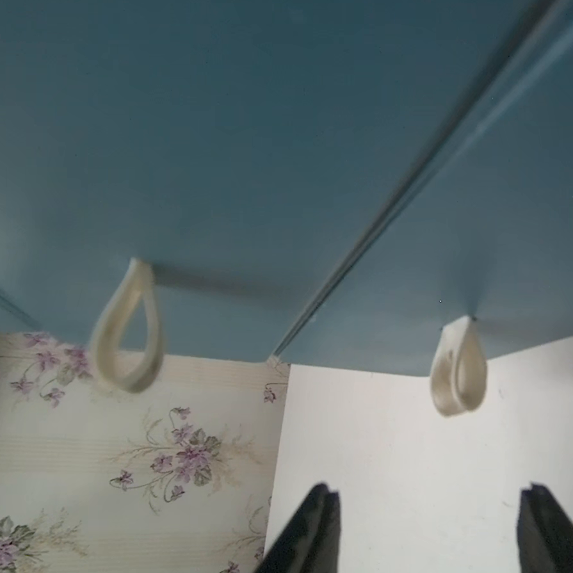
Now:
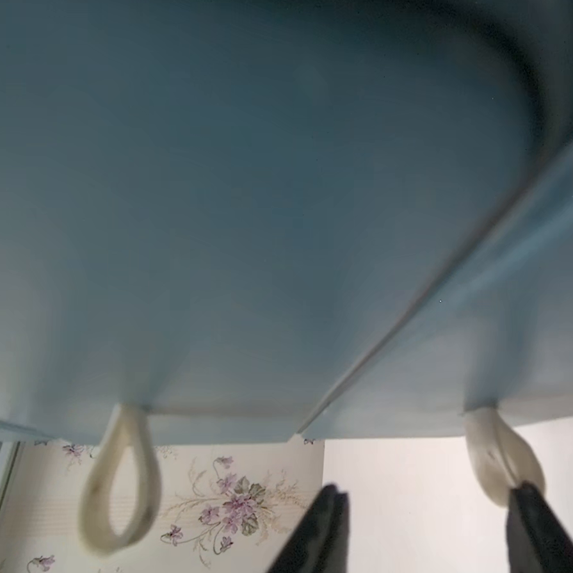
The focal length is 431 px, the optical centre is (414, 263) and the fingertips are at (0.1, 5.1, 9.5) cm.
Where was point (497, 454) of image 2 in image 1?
[454, 356]
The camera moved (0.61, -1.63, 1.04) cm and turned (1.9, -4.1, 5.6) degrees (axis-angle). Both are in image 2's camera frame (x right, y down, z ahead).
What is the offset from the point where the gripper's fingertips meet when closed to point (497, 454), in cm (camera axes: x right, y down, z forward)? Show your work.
Match in image 1: (454, 356)
Lens distortion: small
With the camera's turn undone = (454, 356) rotated by (-1.9, 4.1, -5.6) degrees = (496, 366)
Parallax in y = 366 − 454 = -88 px
Pixels from centre = 366 − 263 = 103 px
Depth = (focal length × move down − pixels from centre × move ahead) ÷ parallax = (431 × (-1.63) − 103 × 1.04) ÷ (-88) = (-702.53 − 107.12) ÷ (-88) = -809.65 ÷ (-88) = 9.2 cm
Right of the camera ≈ 1.8 cm
Down from the camera ≈ 3.8 cm
From the fingertips = (right, down, depth) − fingertips = (1.8, 3.8, 9.2) − (0.1, 5.1, 9.5) = (1.7, -1.3, -0.3) cm
Between the fingers? maybe
